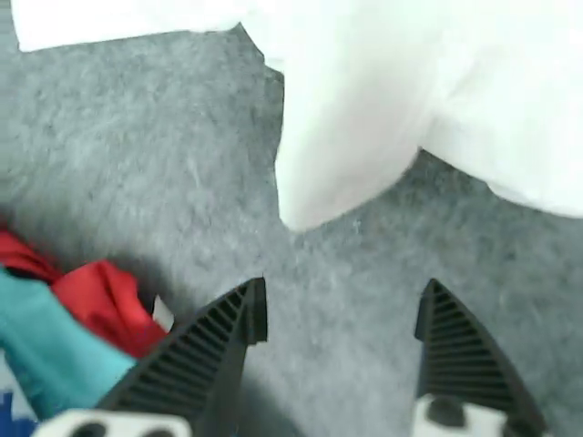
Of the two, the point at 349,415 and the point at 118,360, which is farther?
the point at 349,415

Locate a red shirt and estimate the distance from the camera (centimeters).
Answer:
[105,301], 17.8 centimeters

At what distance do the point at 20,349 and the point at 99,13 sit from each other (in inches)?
6.08

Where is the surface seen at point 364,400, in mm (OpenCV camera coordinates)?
(35, 85, 193)

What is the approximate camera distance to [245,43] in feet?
0.607

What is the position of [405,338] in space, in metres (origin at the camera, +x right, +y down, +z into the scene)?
(0.052, 0.054, 0.187)

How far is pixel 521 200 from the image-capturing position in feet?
0.538

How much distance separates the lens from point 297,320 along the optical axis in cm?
19.5

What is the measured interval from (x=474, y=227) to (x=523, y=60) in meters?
0.067

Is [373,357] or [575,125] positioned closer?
[575,125]

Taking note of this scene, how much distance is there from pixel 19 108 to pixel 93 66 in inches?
1.83

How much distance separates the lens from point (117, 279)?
0.189 m

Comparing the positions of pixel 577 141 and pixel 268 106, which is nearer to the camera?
pixel 577 141

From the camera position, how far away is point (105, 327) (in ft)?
0.565

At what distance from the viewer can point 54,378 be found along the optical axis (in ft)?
0.530

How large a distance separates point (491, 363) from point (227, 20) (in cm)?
16.9

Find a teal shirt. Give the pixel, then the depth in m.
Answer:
(45,359), 0.163 m

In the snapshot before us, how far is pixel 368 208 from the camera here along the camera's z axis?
0.183m

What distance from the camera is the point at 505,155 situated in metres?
0.157
